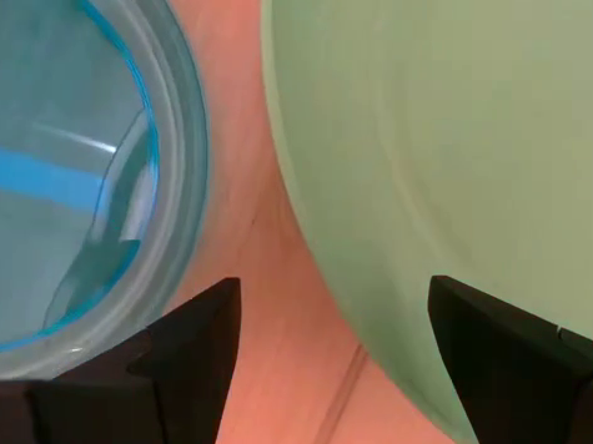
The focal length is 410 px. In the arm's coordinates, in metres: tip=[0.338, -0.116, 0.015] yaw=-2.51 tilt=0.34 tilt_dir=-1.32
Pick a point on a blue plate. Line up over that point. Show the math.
Blue plate: pixel (19, 176)
Spot straight below the gripper: (316, 283)
Error right in the picture ~ -0.093 m
Error up in the picture ~ 0.035 m
Picture right, in the arm's axes = (cos(yaw), sin(yaw)) = (cos(-2.51), sin(-2.51)) = (-0.807, -0.590)
Picture up, in the arm's axes = (-sin(yaw), cos(yaw)) = (0.590, -0.807)
Move = error right * picture right + error up * picture up = -0.093 * (-0.807, -0.590) + 0.035 * (0.590, -0.807) = (0.096, 0.027) m
Goal = tip + move = (0.338, -0.116) + (0.096, 0.027) = (0.434, -0.089) m
Distance to move = sqrt(0.096**2 + 0.027**2) = 0.100 m
Lined up before moving (within 0.02 m)? 0.100 >= 0.02, so no
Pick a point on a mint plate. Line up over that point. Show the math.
Mint plate: pixel (492, 164)
Spot straight below the gripper: (316, 283)
Error right in the picture ~ 0.058 m
Error up in the picture ~ 0.039 m
Picture right, in the arm's axes = (cos(yaw), sin(yaw)) = (cos(-2.51), sin(-2.51)) = (-0.807, -0.590)
Picture up, in the arm's axes = (-sin(yaw), cos(yaw)) = (0.590, -0.807)
Move = error right * picture right + error up * picture up = 0.058 * (-0.807, -0.590) + 0.039 * (0.590, -0.807) = (-0.024, -0.066) m
Goal = tip + move = (0.338, -0.116) + (-0.024, -0.066) = (0.314, -0.182) m
Distance to move = sqrt((-0.024)**2 + (-0.066)**2) = 0.070 m
Lined up before moving (within 0.02 m)? 0.070 >= 0.02, so no
